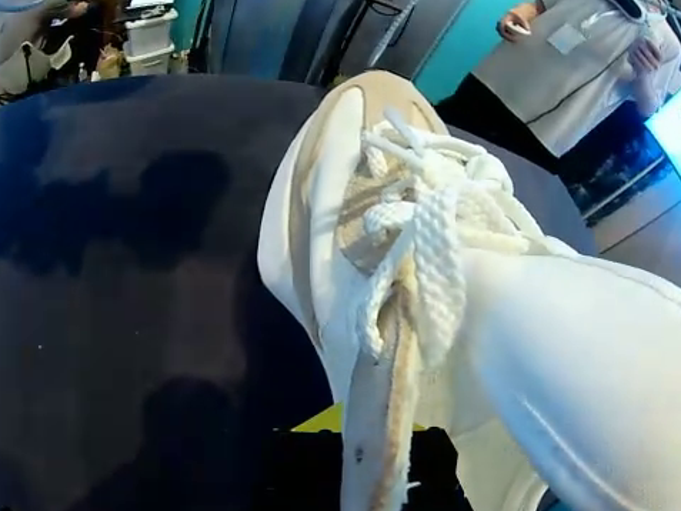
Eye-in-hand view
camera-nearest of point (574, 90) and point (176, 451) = Point (176, 451).
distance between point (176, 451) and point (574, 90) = 105.6 cm.
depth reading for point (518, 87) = 67.5 cm.
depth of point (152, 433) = 15.4 cm.
